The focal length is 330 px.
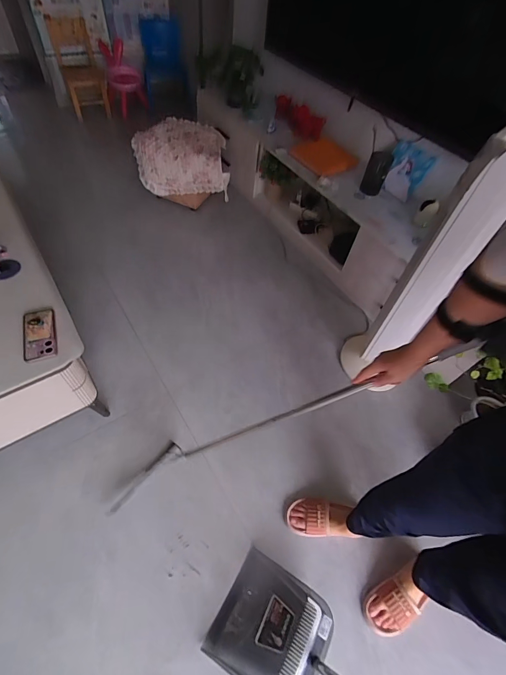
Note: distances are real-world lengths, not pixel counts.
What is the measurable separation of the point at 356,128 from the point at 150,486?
1.682m

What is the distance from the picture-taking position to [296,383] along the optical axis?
1.393 m

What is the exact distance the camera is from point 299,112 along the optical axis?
63.43 inches

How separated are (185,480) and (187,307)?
75.8 centimetres

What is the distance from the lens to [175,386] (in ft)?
4.221

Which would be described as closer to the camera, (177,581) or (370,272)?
(177,581)

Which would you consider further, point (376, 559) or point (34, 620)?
point (376, 559)

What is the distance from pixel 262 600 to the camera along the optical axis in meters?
0.972

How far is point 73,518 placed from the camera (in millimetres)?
1016

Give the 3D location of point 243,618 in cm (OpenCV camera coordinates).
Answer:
(-2.7, 78.9, 94.2)

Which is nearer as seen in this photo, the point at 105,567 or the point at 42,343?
the point at 42,343

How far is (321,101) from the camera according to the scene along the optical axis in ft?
5.022

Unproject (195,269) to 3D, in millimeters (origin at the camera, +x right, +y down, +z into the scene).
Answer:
(-290, -340, 1651)

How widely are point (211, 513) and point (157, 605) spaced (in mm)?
267

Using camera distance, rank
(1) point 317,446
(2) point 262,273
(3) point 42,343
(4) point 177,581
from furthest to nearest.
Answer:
(2) point 262,273 > (1) point 317,446 > (4) point 177,581 > (3) point 42,343

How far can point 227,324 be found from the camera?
1547 millimetres

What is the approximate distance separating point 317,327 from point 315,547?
3.051 ft

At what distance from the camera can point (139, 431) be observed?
1.186 meters

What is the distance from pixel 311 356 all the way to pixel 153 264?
2.888 ft

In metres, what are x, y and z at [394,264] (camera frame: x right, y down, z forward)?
(0.550, -0.287, 1.285)

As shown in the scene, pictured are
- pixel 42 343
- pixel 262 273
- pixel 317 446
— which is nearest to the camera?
pixel 42 343

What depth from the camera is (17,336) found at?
2.856ft

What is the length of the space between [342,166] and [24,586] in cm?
189.5
